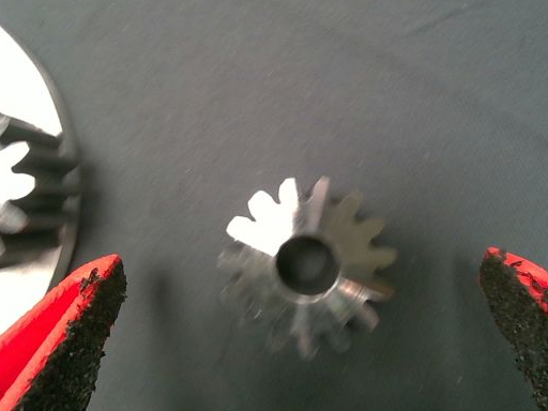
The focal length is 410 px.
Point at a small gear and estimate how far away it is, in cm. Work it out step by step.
Location: (302, 261)
Edge pixels: (251, 317), (359, 221)
Apparent size = √((359 - 251)² + (317 - 221)²) = 144 px
True size ≈ 3.6 cm
Distance = focal length × true size / apparent size = 410 × 3.6 / 144 = 10.2 cm
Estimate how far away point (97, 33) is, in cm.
12.9
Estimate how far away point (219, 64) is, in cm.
12.6
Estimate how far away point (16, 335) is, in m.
0.068
